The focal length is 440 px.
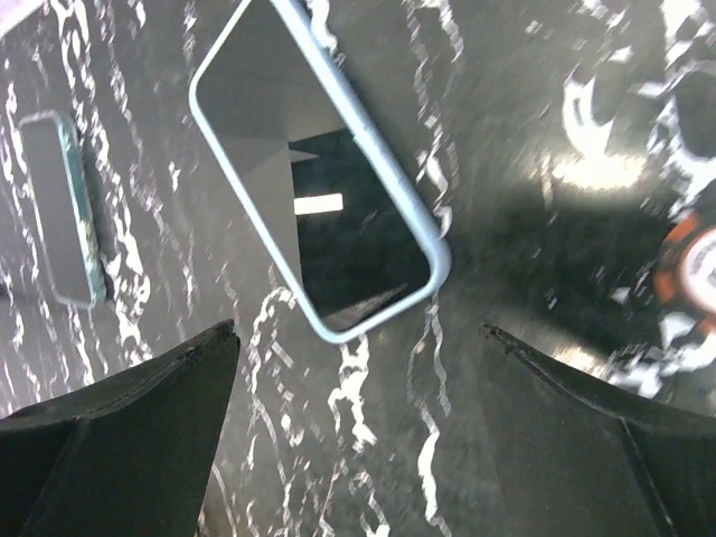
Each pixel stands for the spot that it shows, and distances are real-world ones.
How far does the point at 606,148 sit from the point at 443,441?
139 mm

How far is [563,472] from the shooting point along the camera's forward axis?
3.31 inches

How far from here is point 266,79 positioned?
0.639 feet

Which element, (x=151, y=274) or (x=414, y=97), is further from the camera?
(x=151, y=274)

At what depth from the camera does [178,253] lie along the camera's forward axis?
0.285 m

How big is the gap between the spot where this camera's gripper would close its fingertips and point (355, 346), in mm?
71

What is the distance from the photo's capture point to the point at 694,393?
0.463 ft

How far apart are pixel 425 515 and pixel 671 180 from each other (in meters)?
0.183

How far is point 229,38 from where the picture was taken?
20.2 cm

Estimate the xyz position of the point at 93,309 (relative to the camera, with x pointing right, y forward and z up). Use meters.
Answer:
(-0.229, 0.376, -0.031)

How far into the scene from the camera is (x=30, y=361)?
19.76 inches

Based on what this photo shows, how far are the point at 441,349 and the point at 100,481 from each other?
14.4 cm

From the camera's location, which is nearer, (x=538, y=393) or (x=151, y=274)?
(x=538, y=393)

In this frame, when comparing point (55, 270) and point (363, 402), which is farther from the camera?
point (55, 270)

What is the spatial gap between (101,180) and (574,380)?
1.108 ft

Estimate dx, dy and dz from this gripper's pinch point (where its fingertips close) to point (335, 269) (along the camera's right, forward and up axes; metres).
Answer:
(-0.009, 0.050, 0.022)

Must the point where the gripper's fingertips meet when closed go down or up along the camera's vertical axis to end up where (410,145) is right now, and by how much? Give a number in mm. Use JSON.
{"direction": "up", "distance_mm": 71}

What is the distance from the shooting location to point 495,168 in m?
0.161

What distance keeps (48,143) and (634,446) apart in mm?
404

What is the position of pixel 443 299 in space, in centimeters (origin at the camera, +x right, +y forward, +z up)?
(3.6, 18.5, -1.1)

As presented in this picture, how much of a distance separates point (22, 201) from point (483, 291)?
0.440 meters

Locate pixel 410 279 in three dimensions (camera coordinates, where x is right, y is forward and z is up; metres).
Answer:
(0.021, 0.179, -0.003)

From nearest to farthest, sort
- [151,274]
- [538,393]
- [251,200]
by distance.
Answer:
[538,393] → [251,200] → [151,274]

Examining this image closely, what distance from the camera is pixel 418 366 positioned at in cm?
19.9

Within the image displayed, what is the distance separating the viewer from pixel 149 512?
0.086 metres

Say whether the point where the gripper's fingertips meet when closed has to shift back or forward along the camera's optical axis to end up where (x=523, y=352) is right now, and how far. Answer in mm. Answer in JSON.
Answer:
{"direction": "back", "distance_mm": 37}

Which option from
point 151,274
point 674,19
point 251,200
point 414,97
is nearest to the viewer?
point 674,19
